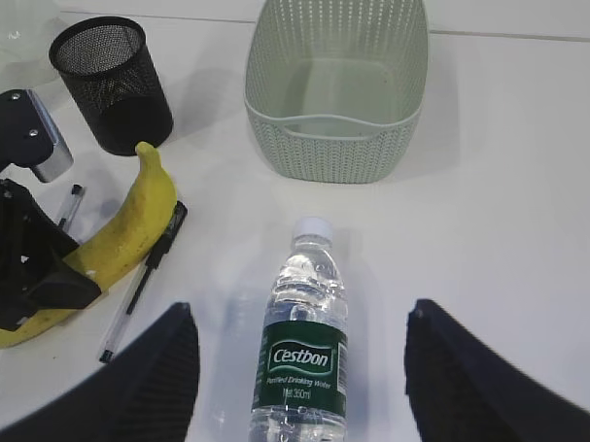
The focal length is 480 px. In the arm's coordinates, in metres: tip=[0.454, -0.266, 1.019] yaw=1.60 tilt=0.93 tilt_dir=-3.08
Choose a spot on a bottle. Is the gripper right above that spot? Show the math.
Bottle: pixel (297, 427)
Spot straight below the gripper: (311, 409)
Error right in the image ≈ -0.008 m
Error up in the image ≈ -0.010 m
Image right, in the arm's axes = (cos(yaw), sin(yaw)) = (cos(1.60), sin(1.60)) = (-0.029, 1.000)
Image up, in the arm's axes = (-sin(yaw), cos(yaw)) = (-1.000, -0.029)
Move = error right × image right + error up × image up = -0.008 × (-0.029, 1.000) + (-0.010) × (-1.000, -0.029) = (0.010, -0.008) m
New position = tip + move = (0.454, -0.266) + (0.010, -0.008) = (0.464, -0.274) m
Distance to move = √(0.010² + (-0.008)²) = 0.013 m
Lined up (within 0.02 m)? 0.013 < 0.02, so yes
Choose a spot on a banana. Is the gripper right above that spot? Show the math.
Banana: pixel (124, 240)
Spot straight below the gripper: (311, 409)
Error right in the image ≈ -0.145 m
Error up in the image ≈ 0.132 m
Image right, in the arm's axes = (cos(yaw), sin(yaw)) = (cos(1.60), sin(1.60)) = (-0.029, 1.000)
Image up, in the arm's axes = (-sin(yaw), cos(yaw)) = (-1.000, -0.029)
Move = error right × image right + error up × image up = -0.145 × (-0.029, 1.000) + 0.132 × (-1.000, -0.029) = (-0.128, -0.149) m
New position = tip + move = (0.454, -0.266) + (-0.128, -0.149) = (0.326, -0.415) m
Distance to move = √((-0.128)² + (-0.149)²) = 0.196 m
Lined up (within 0.02 m)? 0.196 ≥ 0.02, so no
